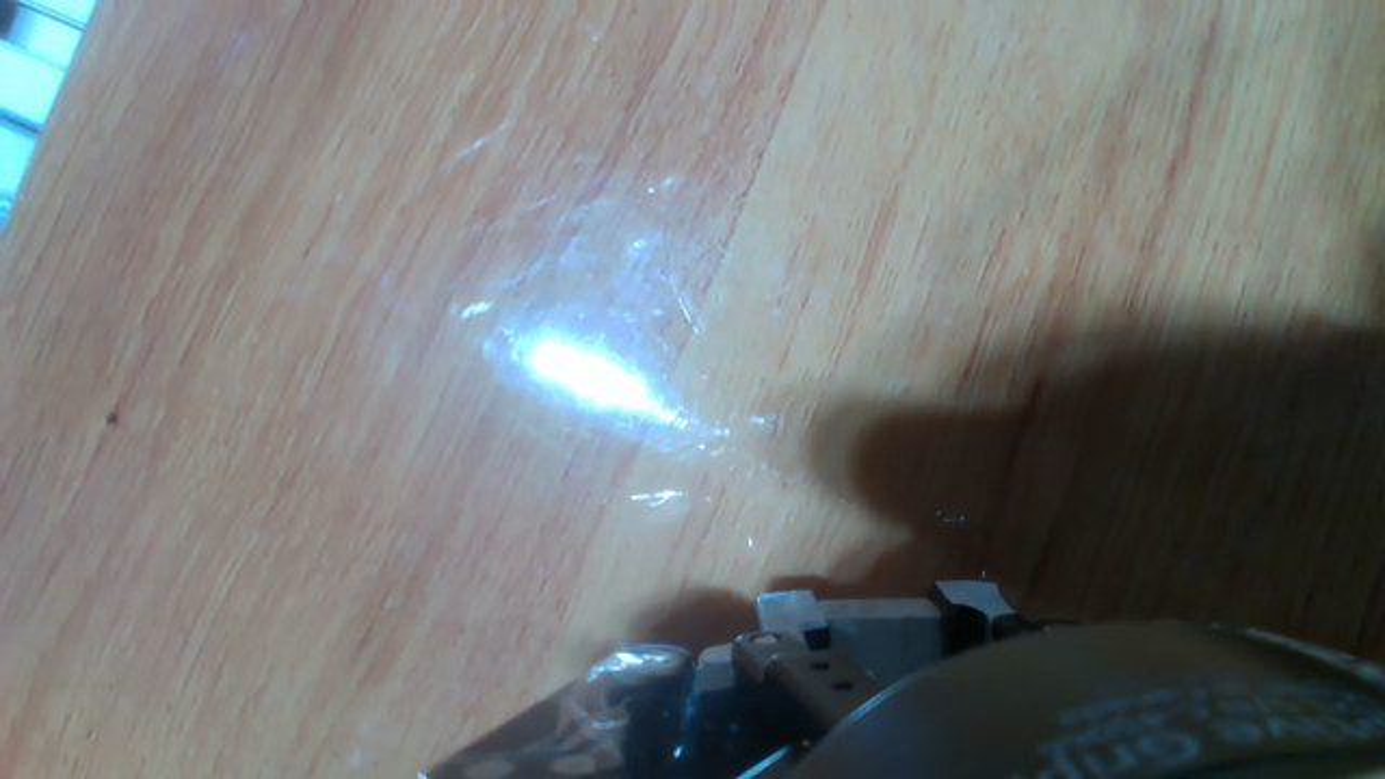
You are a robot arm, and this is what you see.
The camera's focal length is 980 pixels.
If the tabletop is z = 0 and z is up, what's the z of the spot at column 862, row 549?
Its height is 0.0 centimetres.
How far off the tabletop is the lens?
It's 24.0 centimetres up.
